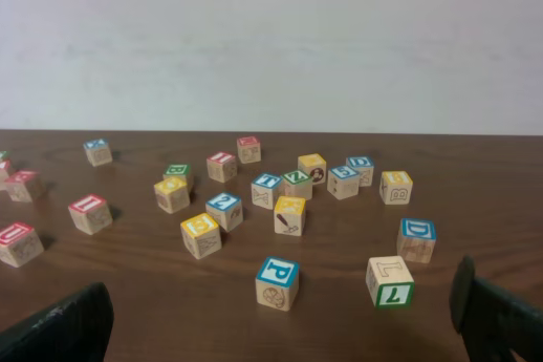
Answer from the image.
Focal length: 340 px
Any idea how wide the green-edged block is? No need to be exact. -> 40 mm
Work out how far the green-edged block is from the camera's viewpoint. No need to be exact. -> 278 mm
